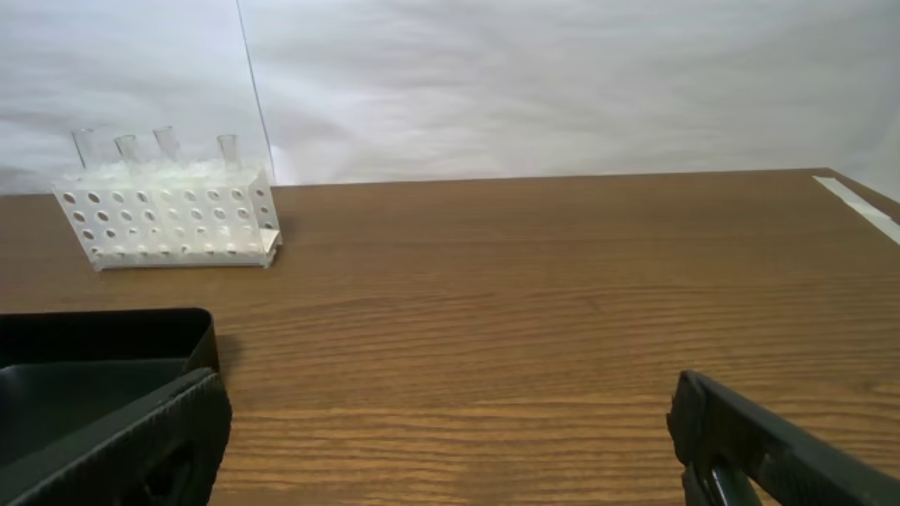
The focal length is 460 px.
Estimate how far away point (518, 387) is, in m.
0.319
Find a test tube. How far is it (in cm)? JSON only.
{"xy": [163, 134], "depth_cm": 55.8}
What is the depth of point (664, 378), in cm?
32.3
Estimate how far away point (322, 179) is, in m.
0.624
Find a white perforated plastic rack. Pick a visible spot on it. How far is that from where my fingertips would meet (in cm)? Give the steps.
Where the fingertips would meet: at (452, 394), depth ≈ 9.8 cm
White perforated plastic rack: at (161, 212), depth ≈ 42.7 cm
Forward = object depth - fingertip depth = 42.7 - 9.8 = 32.9 cm
Right of the fingertips ≈ -27.1 cm
Down from the fingertips ≈ -7.1 cm
Total distance = sqrt(forward^2 + right^2 + down^2) = sqrt(32.9^2 + (-27.1)^2 + (-7.1)^2) = 43.2 cm
